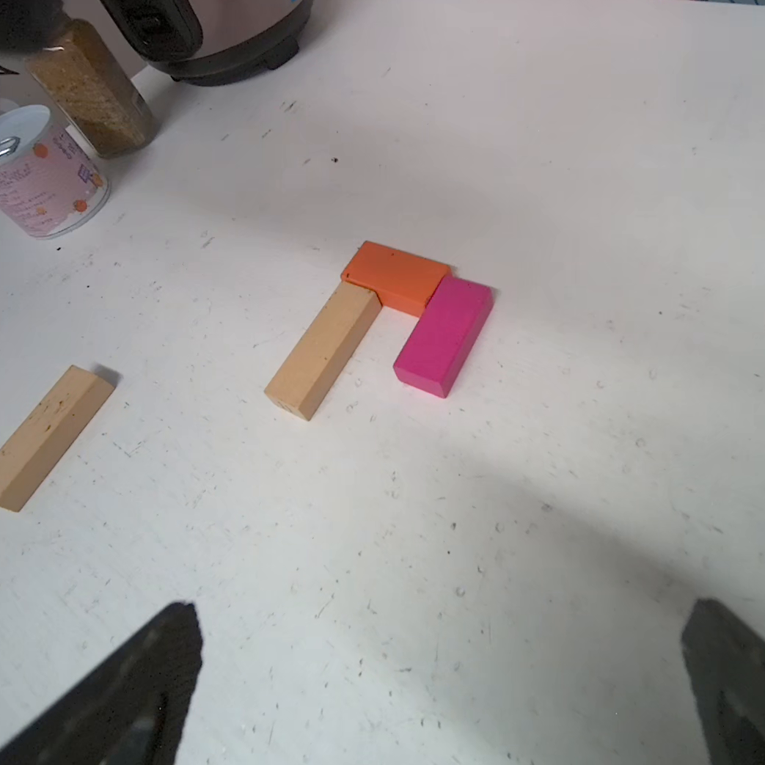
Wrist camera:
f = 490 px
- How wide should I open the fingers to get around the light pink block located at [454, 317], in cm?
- 3.1 cm
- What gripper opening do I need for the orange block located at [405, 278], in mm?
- 32 mm
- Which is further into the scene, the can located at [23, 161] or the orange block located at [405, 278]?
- the can
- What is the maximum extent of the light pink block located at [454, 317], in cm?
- 6.2 cm
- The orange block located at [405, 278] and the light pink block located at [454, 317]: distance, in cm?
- 4.1 cm
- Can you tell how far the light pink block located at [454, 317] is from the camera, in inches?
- 10.2 in
